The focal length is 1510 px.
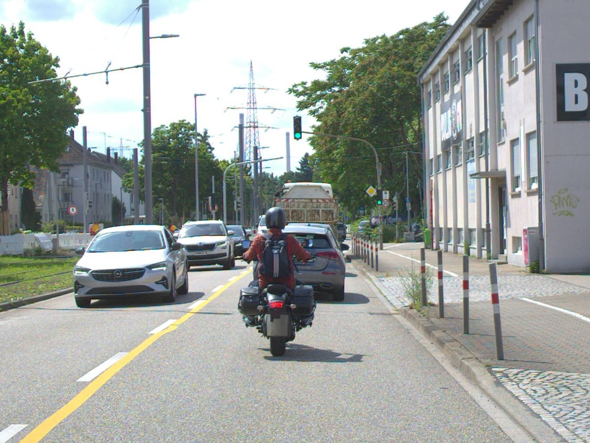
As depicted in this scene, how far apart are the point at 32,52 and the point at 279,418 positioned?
6907 centimetres

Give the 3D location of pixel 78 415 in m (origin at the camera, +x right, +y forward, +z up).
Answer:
(-1.60, 11.19, -1.42)

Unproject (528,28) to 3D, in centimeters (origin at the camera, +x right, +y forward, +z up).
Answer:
(651, 4222, 535)

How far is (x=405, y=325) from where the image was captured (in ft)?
71.6

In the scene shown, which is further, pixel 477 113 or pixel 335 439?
pixel 477 113

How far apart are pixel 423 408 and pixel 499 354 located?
12.6 ft

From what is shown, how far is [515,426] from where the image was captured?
11.1m

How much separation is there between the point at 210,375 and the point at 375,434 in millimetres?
4007

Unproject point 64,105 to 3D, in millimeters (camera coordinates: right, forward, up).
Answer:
(-11680, 76916, 5834)

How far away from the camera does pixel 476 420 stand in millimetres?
11371

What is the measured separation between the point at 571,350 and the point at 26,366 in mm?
5618

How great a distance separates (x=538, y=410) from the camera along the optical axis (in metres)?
11.7

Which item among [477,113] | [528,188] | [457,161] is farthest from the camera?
[457,161]

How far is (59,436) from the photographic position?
1023 centimetres

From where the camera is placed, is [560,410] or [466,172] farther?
[466,172]

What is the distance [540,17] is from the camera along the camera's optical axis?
131 feet

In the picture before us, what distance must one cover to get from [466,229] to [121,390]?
4776 cm

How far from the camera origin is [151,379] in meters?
13.8

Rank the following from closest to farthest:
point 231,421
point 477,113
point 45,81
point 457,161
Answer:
point 231,421 → point 477,113 → point 457,161 → point 45,81

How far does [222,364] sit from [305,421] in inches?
171

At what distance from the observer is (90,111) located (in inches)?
3072

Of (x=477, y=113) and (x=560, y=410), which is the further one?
(x=477, y=113)

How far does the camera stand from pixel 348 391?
13.2 m
